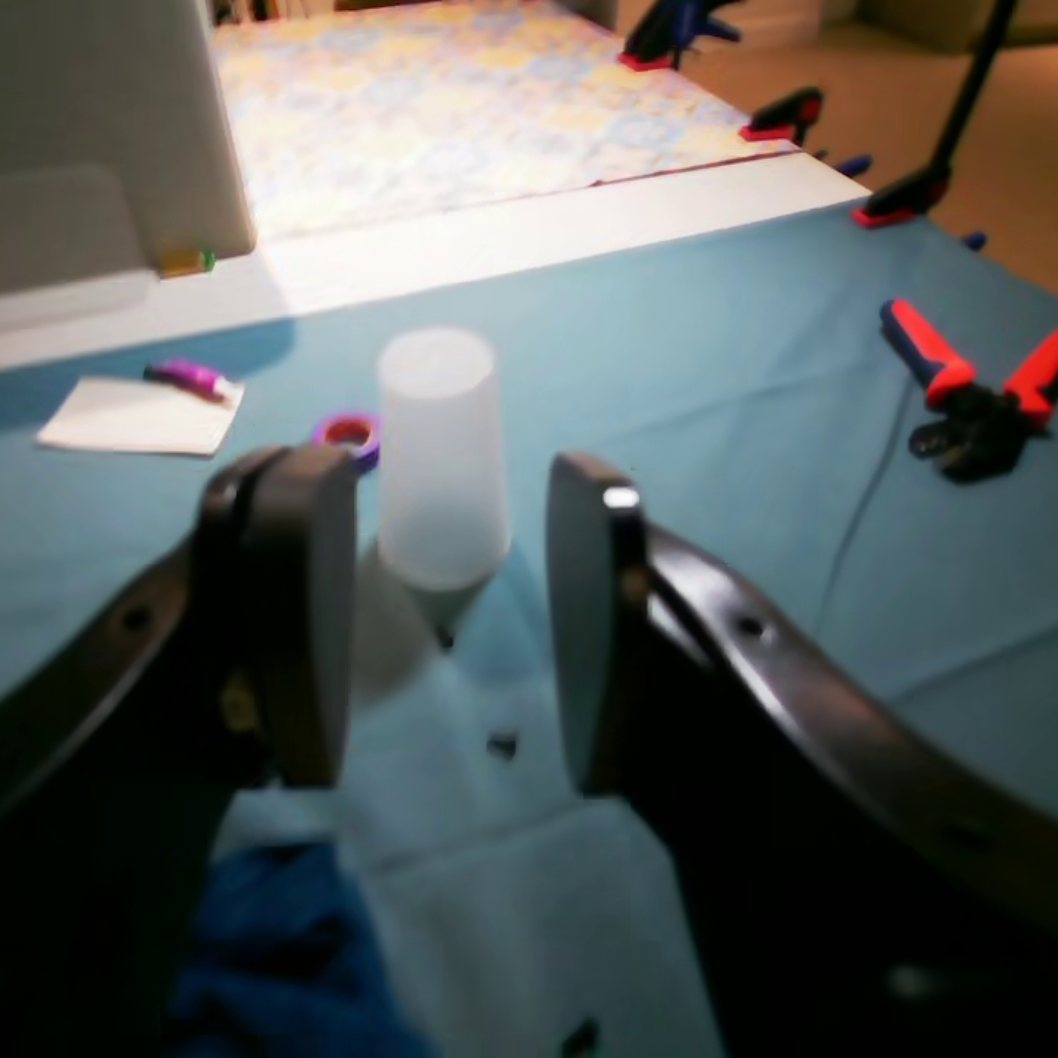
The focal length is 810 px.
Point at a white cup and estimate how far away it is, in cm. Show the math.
Position in the image: (445, 534)
Edge pixels: (444, 328), (444, 589)
Size in the image = 589 − 328 = 261 px
Actual size ≈ 14.9 cm
Distance = focal length × actual size ÷ size in the image = 810 × 14.9 ÷ 261 = 46.2 cm
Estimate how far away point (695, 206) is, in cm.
81.1
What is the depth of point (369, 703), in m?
0.42
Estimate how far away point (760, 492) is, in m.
0.52
